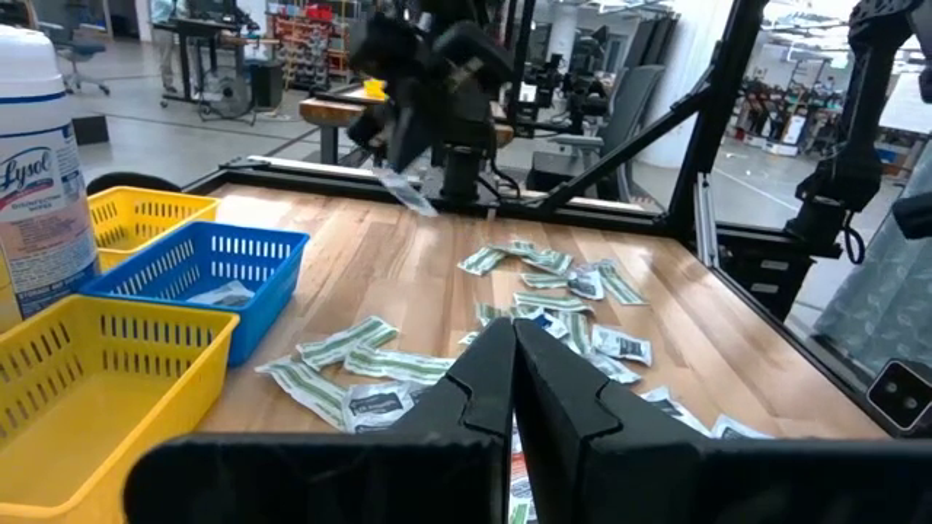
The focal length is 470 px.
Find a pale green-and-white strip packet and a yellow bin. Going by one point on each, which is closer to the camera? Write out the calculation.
Pale green-and-white strip packet: at (373, 332), depth ≈ 41.6 cm
Yellow bin: at (114, 363), depth ≈ 32.0 cm
Comparison: 32.0 < 41.6
Closer to the camera: yellow bin
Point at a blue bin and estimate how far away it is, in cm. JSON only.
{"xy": [211, 253], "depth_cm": 45.1}
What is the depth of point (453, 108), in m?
0.426
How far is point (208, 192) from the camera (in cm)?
68.0
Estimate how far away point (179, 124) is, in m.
4.073
